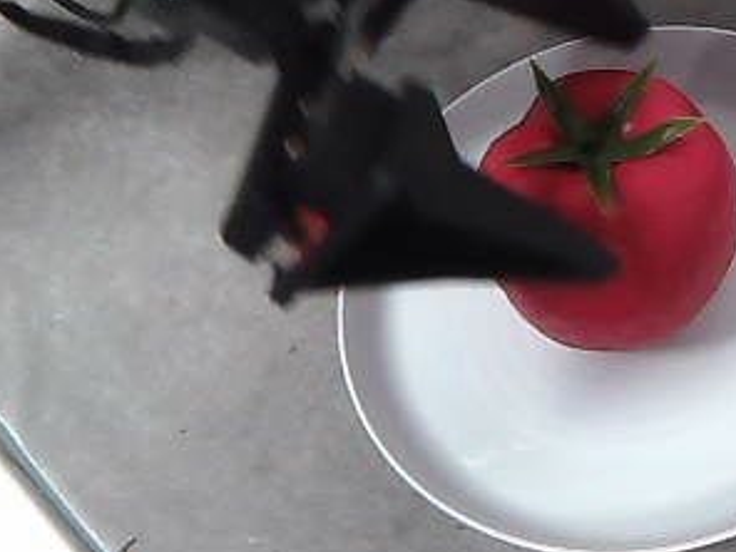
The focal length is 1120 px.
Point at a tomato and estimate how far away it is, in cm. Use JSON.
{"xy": [615, 152], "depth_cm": 31.3}
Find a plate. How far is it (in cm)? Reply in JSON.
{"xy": [672, 446], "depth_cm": 34.2}
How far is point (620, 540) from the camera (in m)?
0.328
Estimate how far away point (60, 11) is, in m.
0.526
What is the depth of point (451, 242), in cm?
27.2
